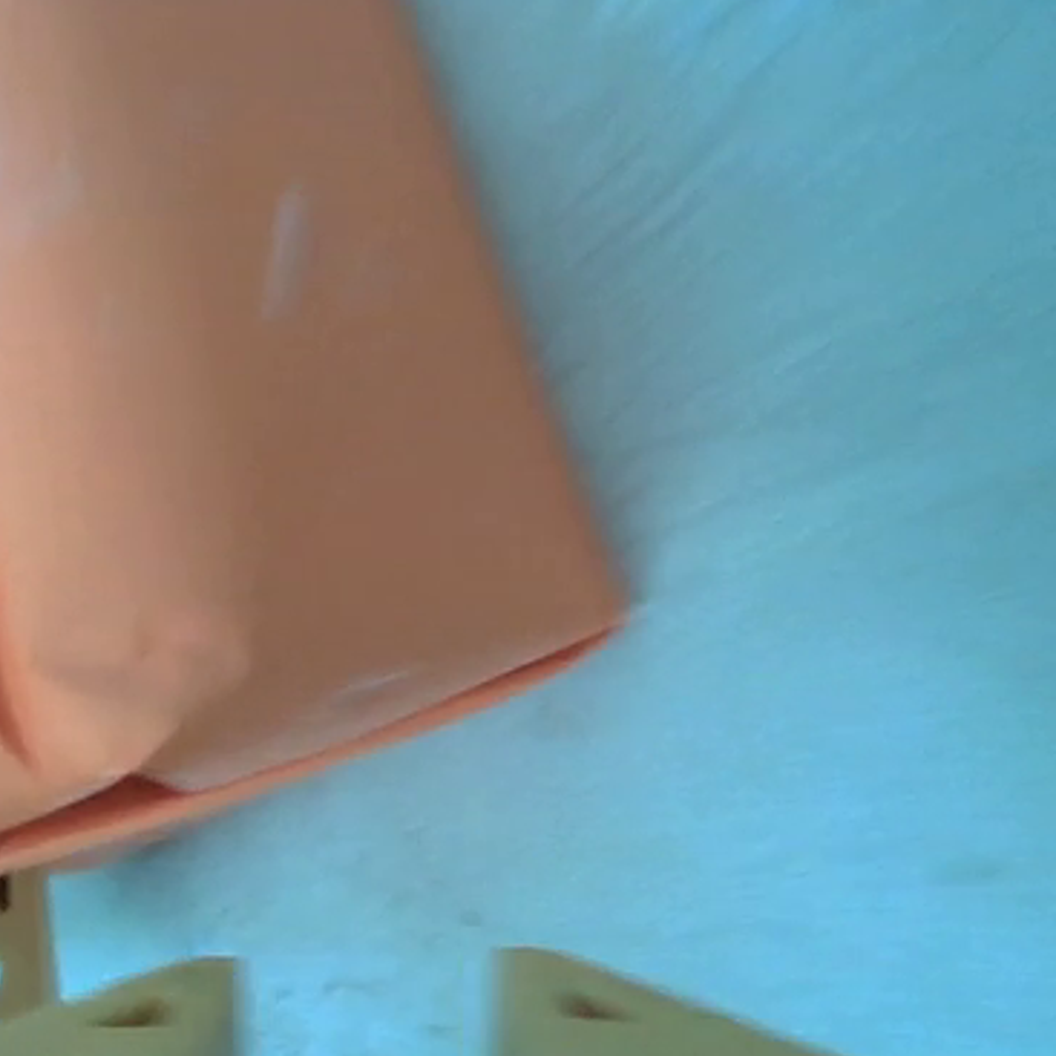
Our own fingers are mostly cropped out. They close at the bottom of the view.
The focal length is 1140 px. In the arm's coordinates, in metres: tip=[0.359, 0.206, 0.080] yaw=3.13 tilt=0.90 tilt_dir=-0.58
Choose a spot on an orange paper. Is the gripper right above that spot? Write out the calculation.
Orange paper: pixel (145, 487)
Going straight down, the gripper lands at: (777, 858)
Error right in the image ≈ -0.030 m
Error up in the image ≈ 0.044 m
Image right, in the arm's axes = (cos(yaw), sin(yaw)) = (cos(3.13), sin(3.13)) = (-1.000, 0.012)
Image up, in the arm's axes = (-sin(yaw), cos(yaw)) = (-0.012, -1.000)
Move = error right × image right + error up × image up = -0.030 × (-1.000, 0.012) + 0.044 × (-0.012, -1.000) = (0.029, -0.044) m
New position = tip + move = (0.359, 0.206) + (0.029, -0.044) = (0.388, 0.162) m
Distance to move = √(0.029² + (-0.044)²) = 0.053 m
Lined up (within 0.02 m)? 0.053 ≥ 0.02, so no
